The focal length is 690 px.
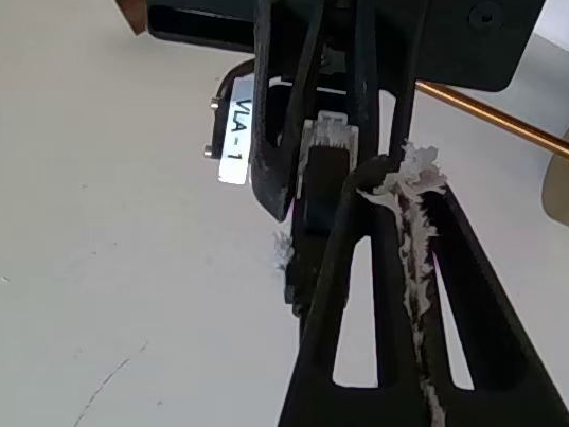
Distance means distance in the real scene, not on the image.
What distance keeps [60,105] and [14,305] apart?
0.17 meters

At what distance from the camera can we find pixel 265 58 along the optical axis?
0.16 m

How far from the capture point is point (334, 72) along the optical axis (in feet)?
0.56

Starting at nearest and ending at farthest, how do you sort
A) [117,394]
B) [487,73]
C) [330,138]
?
[330,138], [487,73], [117,394]

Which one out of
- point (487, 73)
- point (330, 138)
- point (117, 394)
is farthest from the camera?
point (117, 394)

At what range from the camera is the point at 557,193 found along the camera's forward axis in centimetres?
60.1

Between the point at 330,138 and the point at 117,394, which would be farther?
the point at 117,394

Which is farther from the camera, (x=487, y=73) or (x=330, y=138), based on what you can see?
(x=487, y=73)

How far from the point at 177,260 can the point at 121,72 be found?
0.18 m

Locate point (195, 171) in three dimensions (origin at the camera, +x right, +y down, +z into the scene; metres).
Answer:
(-0.069, -0.033, 0.542)

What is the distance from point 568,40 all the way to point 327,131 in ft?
2.27

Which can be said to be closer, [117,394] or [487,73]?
[487,73]

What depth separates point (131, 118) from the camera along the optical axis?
0.55 meters

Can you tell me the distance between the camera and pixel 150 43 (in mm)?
598

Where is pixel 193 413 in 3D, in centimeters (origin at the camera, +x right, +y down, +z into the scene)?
(-5.8, 12.9, 44.5)

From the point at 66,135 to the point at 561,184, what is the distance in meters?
0.42

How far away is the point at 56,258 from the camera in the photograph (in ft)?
1.57

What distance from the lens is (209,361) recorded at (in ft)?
1.53

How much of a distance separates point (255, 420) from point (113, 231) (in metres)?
0.17

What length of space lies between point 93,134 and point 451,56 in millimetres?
390

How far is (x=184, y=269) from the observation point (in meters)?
0.50

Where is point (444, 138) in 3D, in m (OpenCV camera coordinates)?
(0.152, -0.072, 0.640)

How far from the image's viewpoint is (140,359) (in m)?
0.46
